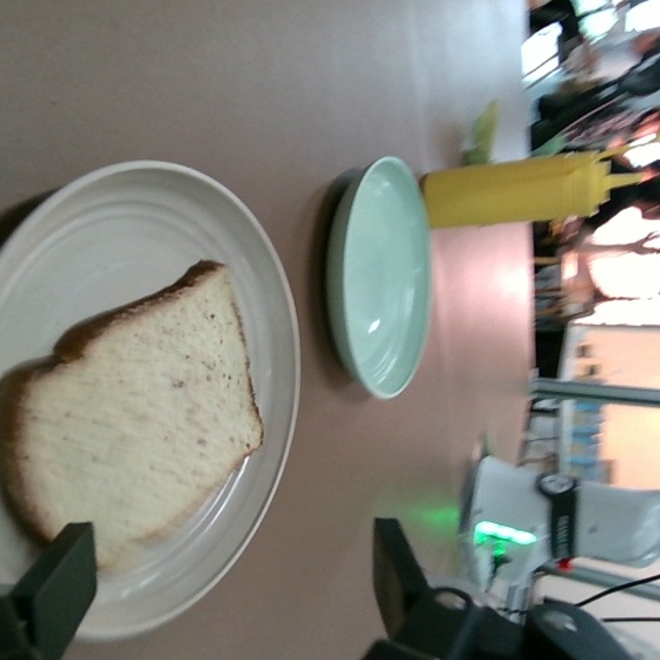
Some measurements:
Operator: how much to move the arm left or right and up or down so it lines up with the plate at (378, 241)
Robot: 108 millimeters to the right, 120 millimeters up
